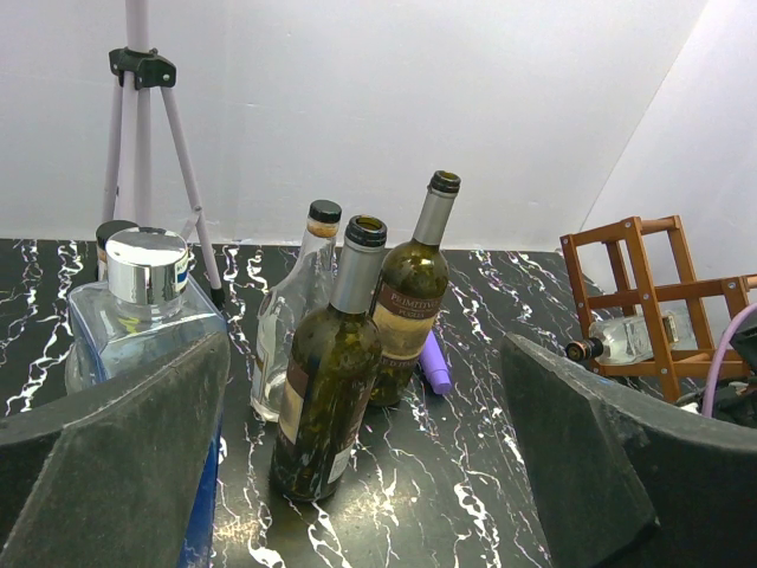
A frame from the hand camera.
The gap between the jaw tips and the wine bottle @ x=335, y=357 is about 208 millimeters.
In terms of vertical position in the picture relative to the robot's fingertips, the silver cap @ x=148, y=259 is further up.
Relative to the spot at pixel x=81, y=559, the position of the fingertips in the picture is higher.
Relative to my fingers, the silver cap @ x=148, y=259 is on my left.
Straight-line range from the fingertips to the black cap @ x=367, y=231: 172 millimeters.
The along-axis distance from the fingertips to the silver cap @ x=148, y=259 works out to 57 millimeters.
